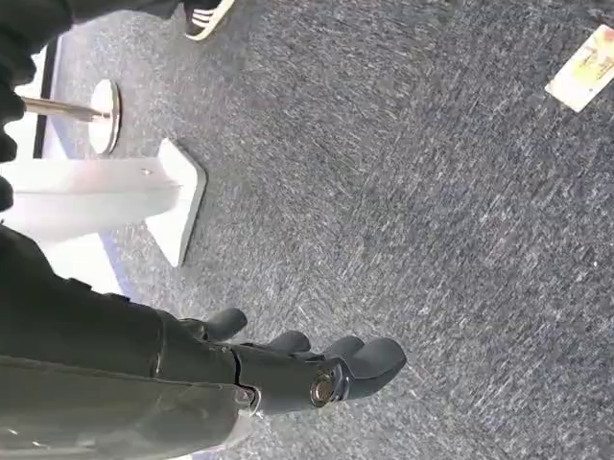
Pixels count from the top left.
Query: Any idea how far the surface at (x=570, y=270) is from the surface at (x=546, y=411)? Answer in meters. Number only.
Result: 0.210
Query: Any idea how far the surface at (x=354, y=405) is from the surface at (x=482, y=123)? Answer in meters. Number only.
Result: 0.598
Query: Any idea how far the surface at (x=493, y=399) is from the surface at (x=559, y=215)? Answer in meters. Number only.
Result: 0.305
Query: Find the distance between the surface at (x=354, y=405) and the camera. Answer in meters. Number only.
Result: 0.861
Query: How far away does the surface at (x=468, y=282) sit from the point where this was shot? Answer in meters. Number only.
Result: 0.693
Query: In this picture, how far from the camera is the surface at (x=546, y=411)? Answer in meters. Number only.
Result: 0.610
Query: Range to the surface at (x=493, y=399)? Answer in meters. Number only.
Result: 0.664
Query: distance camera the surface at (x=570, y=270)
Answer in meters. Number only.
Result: 0.590
